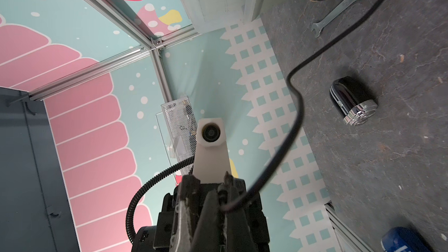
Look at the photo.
required lateral move for the wrench at (339, 10)	Right
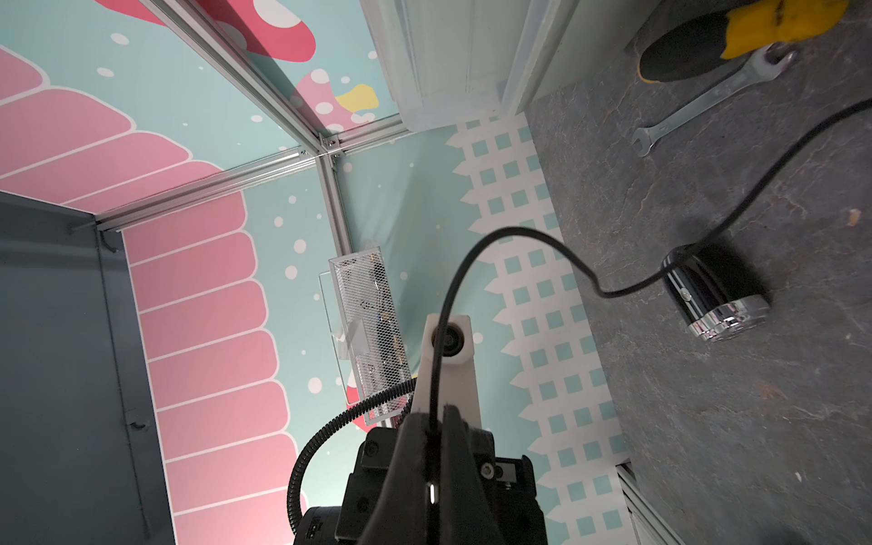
required lateral move for the wrench at (707, 103)	Right
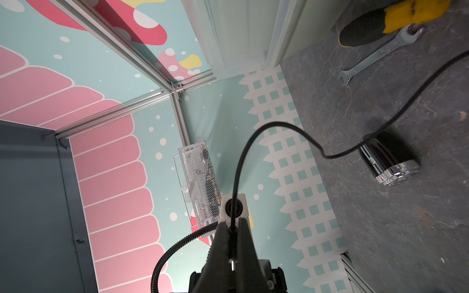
required lateral move for the electric shaver at (388, 165)	Right
